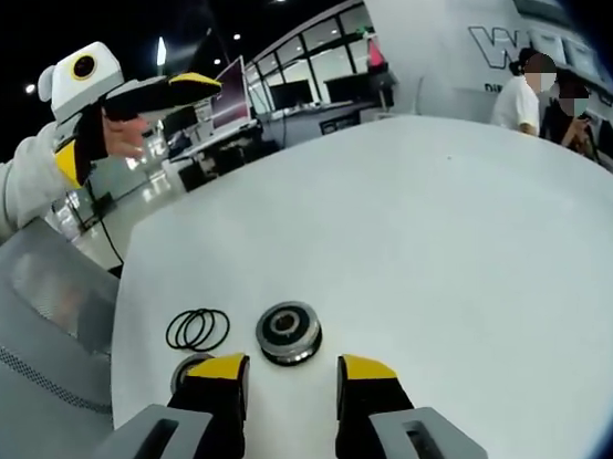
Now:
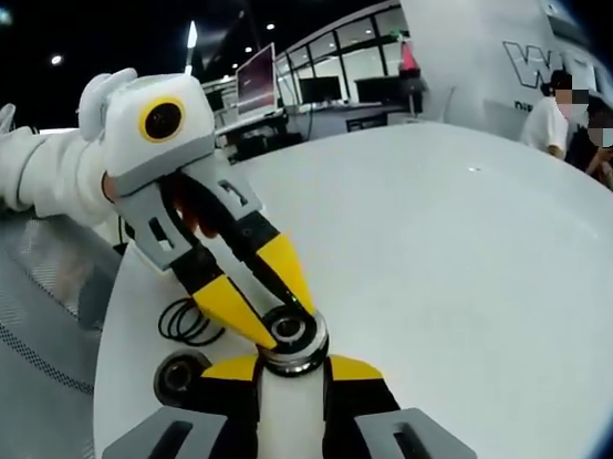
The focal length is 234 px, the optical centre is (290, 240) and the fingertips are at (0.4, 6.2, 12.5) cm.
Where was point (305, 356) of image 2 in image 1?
[300, 346]
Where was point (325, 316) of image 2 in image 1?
[315, 309]
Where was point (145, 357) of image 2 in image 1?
[157, 369]
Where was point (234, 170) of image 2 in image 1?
[214, 185]
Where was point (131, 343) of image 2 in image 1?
[141, 356]
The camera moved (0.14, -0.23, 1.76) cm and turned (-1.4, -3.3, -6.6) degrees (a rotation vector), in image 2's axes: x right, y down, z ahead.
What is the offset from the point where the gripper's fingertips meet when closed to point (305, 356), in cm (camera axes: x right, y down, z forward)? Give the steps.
In image 1: (300, 346)
Lens distortion: too large to triangulate
Estimated depth ≈ 11.1 cm
Right of the camera ≈ 0.7 cm
Down from the camera ≈ 6.0 cm
Offset = (right, down, depth) − fingertips = (0.7, 6.0, 11.1) − (0.4, 6.2, 12.5) = (0.3, -0.2, -1.4) cm
Between the fingers? yes
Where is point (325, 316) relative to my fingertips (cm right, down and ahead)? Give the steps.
In image 1: (315, 309)
Lens distortion: too large to triangulate
Estimated depth ≈ 15.0 cm
Right of the camera ≈ 2.4 cm
Down from the camera ≈ 5.1 cm
Offset = (right, down, depth) − fingertips = (2.4, 5.1, 15.0) − (0.4, 6.2, 12.5) = (2.0, -1.1, 2.5) cm
Between the fingers? no
